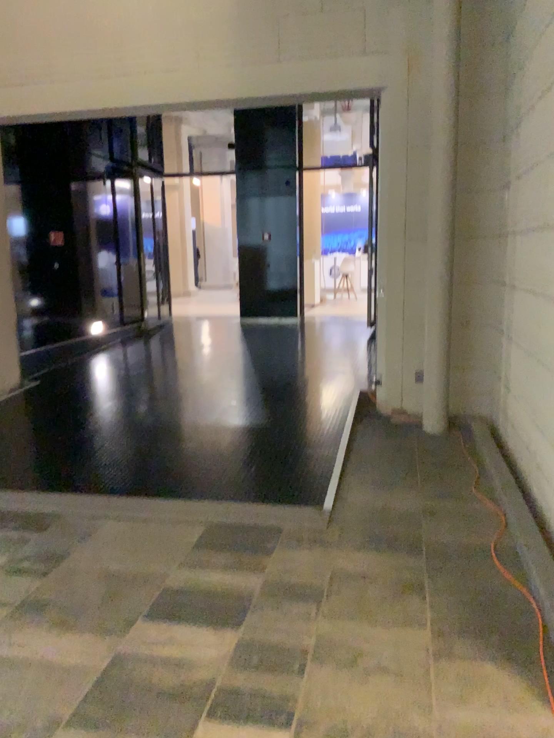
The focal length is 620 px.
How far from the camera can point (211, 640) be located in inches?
96.1

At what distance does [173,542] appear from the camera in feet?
10.7

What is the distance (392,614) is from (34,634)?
4.98 ft

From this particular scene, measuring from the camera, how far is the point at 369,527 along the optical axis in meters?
3.47

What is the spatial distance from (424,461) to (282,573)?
1.89 m

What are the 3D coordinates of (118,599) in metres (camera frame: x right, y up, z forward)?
(-0.69, -1.05, 2.71)

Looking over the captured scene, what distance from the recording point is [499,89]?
14.5 ft

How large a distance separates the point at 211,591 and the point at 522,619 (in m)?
1.34

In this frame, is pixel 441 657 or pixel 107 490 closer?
pixel 441 657

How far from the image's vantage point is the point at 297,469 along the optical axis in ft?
13.2

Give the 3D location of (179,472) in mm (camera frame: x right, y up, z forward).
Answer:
(-645, -746, 4113)

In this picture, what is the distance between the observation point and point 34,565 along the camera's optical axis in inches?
121

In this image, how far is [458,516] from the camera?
362 cm

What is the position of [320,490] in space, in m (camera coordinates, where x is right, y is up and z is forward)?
(0.27, -0.78, 3.73)

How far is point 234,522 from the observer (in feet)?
11.4

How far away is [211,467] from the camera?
4145mm

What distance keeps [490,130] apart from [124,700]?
441 cm

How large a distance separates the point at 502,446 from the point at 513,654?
244 cm

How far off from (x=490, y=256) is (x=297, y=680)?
12.2 ft
